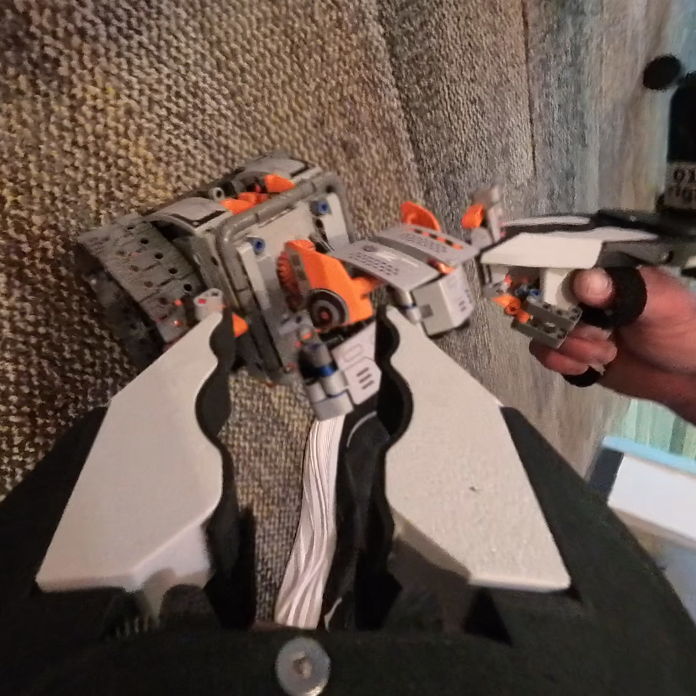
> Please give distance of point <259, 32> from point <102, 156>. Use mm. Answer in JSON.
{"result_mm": 151}
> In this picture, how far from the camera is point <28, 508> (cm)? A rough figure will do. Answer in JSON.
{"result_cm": 7}
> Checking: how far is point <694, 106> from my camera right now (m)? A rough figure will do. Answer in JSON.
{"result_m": 0.29}
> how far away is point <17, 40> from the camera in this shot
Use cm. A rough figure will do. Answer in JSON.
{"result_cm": 22}
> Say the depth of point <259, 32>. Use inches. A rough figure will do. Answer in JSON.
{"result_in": 13}
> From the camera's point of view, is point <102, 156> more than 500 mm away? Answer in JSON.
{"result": false}
